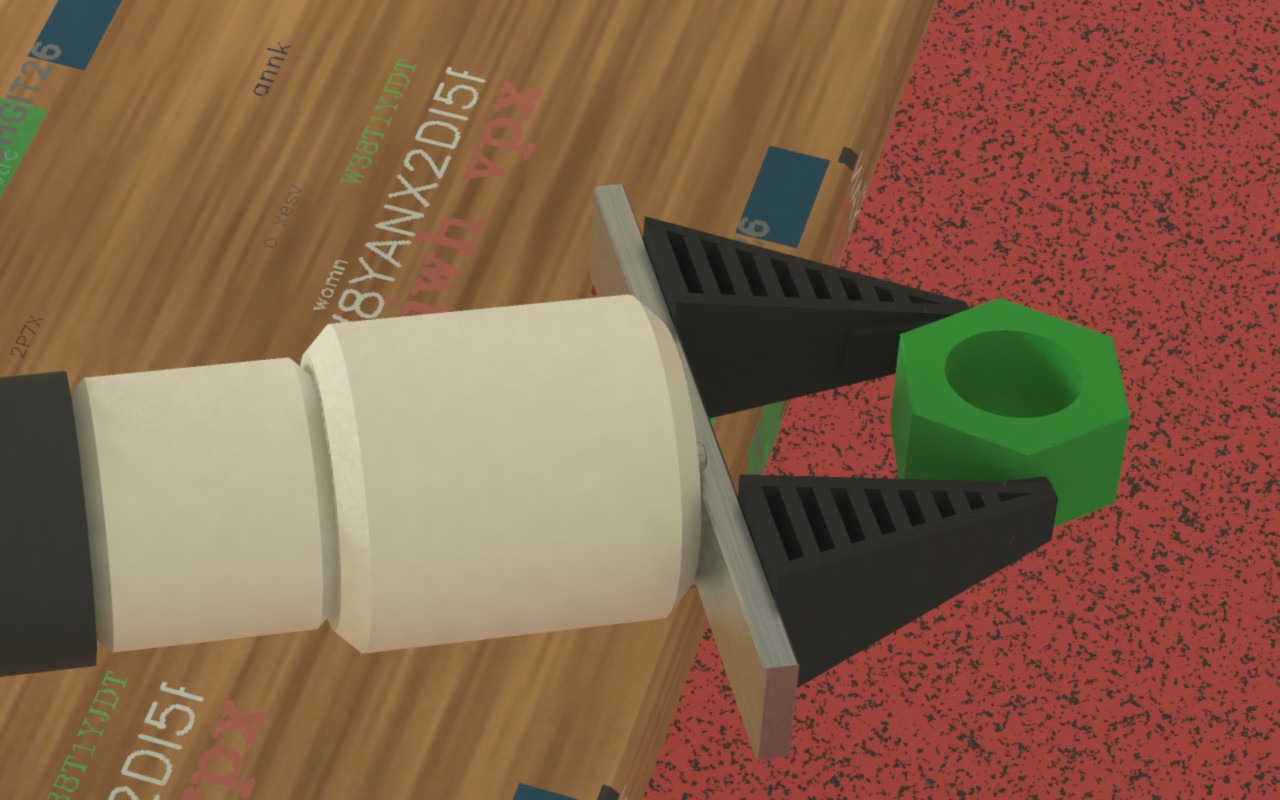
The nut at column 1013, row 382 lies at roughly 65 centimeters from the camera.
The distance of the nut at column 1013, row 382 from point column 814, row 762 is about 82 centimeters.
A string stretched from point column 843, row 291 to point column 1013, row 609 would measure 86 centimeters.
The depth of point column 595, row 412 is 60 centimeters.
